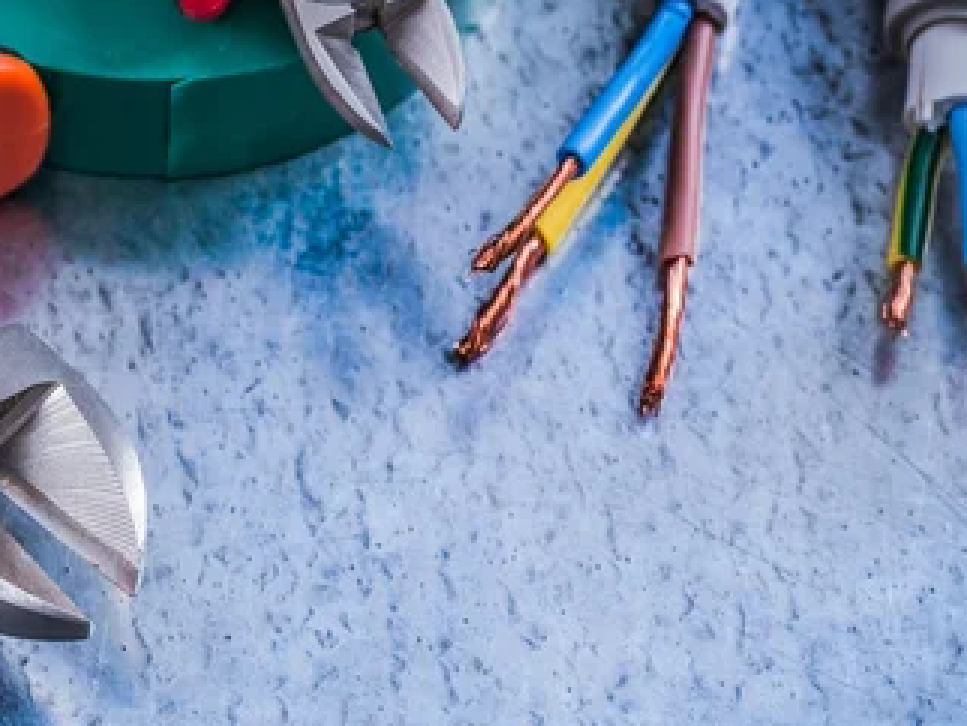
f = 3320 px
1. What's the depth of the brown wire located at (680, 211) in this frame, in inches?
13.8 inches
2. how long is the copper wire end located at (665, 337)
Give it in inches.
0.7 inches
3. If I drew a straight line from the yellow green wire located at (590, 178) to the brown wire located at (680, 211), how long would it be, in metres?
0.010 metres
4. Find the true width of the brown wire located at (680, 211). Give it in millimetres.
4 millimetres
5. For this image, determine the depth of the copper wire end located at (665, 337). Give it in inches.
13.7 inches
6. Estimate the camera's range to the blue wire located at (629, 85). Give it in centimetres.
35.3 centimetres
